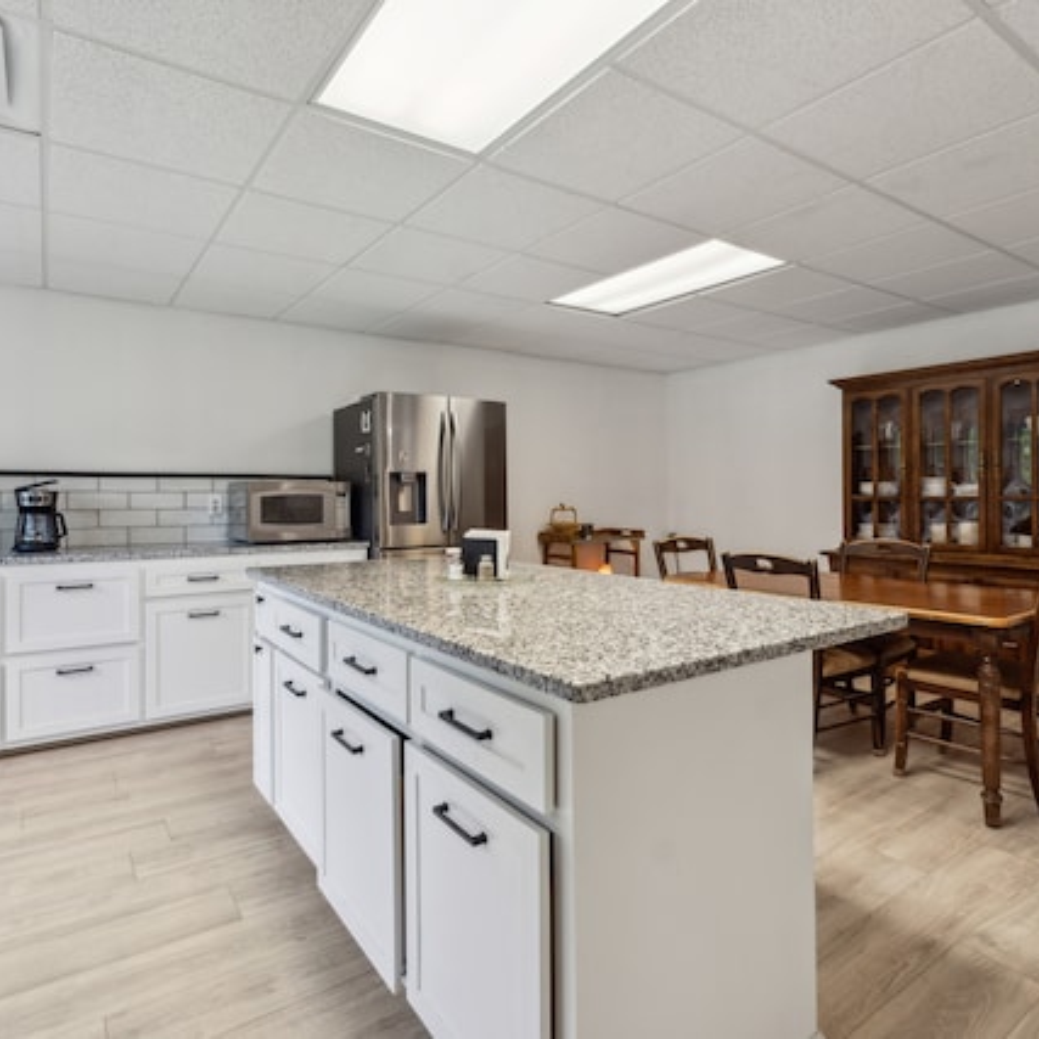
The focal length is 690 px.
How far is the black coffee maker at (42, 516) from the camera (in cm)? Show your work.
Edge pixels: (40, 481), (40, 553)
Physical size ≈ 35.5 cm
Size in the image = 553 - 481 = 72 px
Distance from the camera = focal length × physical size / size in the image = 690 × 35.5 / 72 = 340.2 cm
